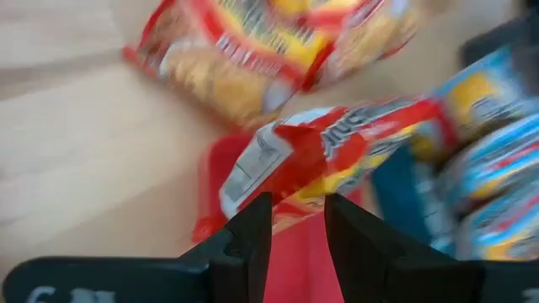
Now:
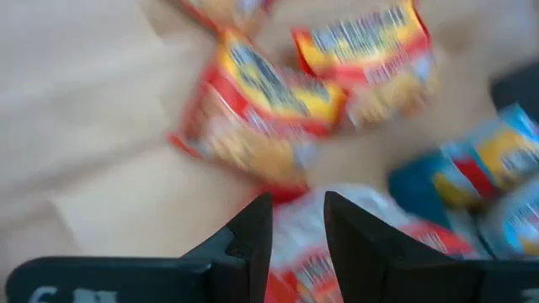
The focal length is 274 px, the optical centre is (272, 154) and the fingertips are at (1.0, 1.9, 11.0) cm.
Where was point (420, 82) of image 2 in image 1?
[398, 26]
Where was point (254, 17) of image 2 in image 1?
out of view
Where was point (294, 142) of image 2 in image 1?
[266, 79]
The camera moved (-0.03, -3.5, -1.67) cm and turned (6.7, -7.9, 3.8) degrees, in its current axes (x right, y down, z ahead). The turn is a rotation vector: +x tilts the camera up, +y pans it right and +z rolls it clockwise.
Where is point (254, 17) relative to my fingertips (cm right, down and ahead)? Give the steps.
Match in image 1: out of view, so can't triangulate
Estimated depth ~ 26.3 cm
Right of the camera ~ -1.7 cm
Down from the camera ~ -13.3 cm
Offset = (right, down, depth) - fingertips = (-1.7, -13.3, 26.3) - (1.0, 1.9, 11.0) = (-2.7, -15.2, 15.3) cm
Between the fingers? no
